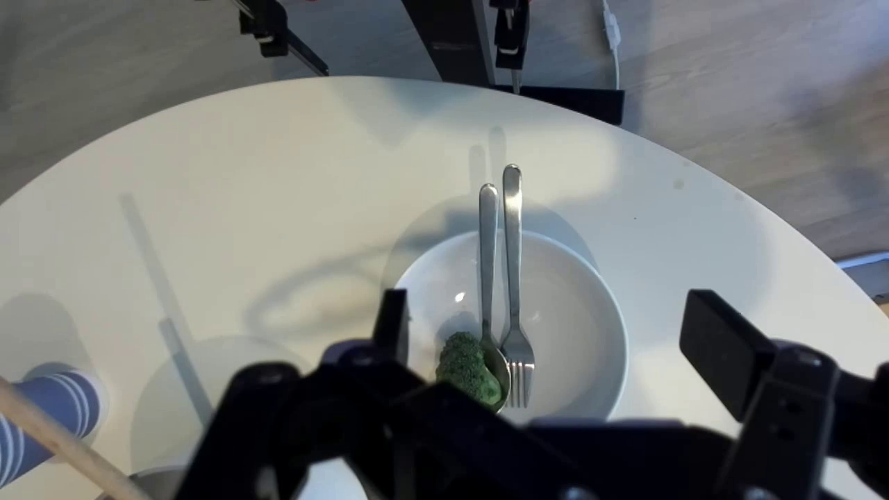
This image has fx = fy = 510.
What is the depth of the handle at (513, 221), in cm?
41.5
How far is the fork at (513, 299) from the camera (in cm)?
41.4
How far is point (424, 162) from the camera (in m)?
0.42
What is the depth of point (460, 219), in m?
0.42
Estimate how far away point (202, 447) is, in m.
0.09
